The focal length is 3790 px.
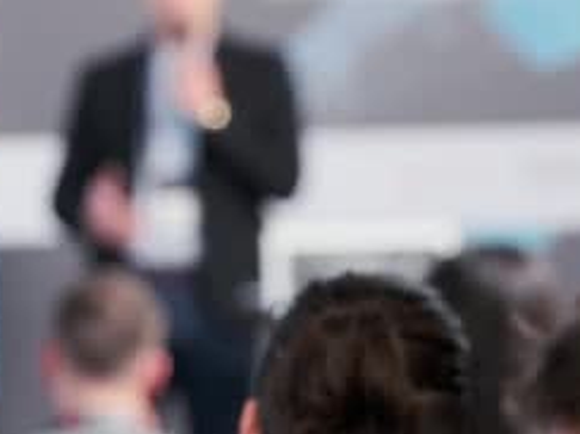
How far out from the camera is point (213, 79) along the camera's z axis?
10780mm

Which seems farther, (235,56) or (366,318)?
(235,56)

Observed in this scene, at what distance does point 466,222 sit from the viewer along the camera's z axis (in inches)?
443

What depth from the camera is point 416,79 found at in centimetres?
1129

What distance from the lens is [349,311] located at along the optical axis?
3.94 m

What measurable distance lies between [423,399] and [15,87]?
698 centimetres

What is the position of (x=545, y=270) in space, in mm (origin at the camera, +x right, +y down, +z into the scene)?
(463, 98, 6891)

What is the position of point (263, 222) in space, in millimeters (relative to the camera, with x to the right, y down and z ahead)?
(-75, 17, 10848)

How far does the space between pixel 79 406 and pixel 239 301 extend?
2.96 m

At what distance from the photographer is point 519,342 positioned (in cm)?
551

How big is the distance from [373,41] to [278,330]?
23.6 feet

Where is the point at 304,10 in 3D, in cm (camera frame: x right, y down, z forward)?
(4, -60, 1107)

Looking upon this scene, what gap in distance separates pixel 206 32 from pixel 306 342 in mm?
6970

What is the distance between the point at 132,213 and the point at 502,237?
3.97 ft

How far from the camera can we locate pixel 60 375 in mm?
8041

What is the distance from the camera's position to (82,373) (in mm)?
7807

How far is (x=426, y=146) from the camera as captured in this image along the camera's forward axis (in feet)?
36.9

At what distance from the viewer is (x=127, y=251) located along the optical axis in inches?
425

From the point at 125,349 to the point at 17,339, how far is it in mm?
3054

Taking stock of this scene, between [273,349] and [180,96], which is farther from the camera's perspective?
[180,96]

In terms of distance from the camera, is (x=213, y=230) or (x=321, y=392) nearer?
(x=321, y=392)
